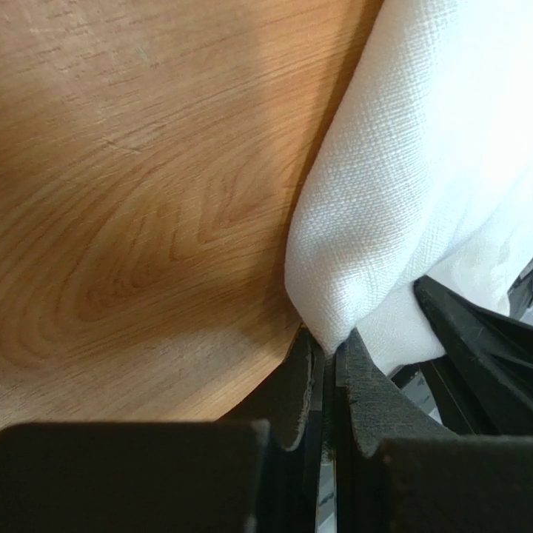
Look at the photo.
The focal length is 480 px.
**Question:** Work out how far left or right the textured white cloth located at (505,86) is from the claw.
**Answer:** Around 5.2 cm to the right.

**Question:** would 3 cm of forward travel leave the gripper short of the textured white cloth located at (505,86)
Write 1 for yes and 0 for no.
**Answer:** 1

